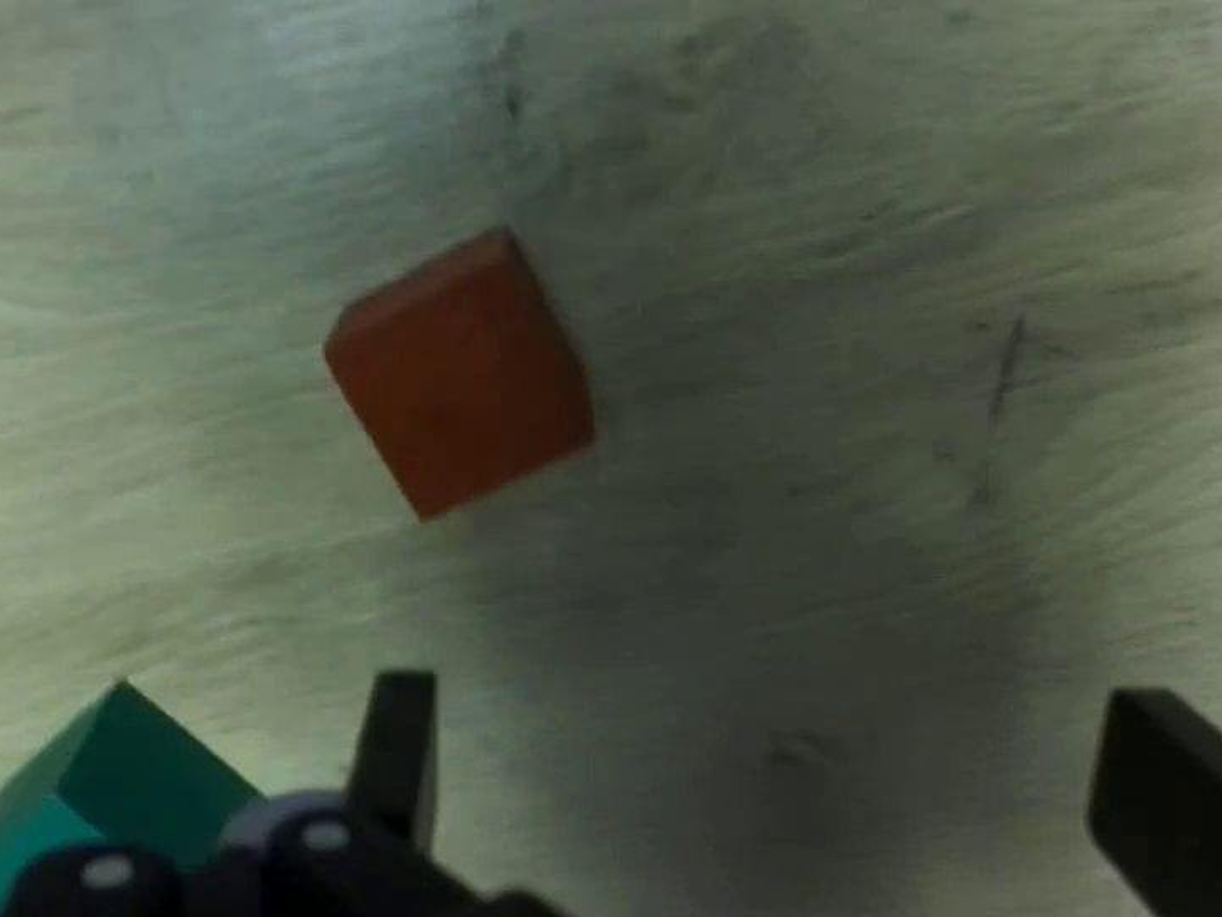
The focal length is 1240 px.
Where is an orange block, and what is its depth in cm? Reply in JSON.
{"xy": [452, 356], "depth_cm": 22.8}
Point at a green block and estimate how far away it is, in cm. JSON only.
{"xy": [130, 786], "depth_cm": 28.4}
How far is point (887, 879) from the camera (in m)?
0.327
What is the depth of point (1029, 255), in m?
0.257
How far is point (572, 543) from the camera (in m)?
0.286
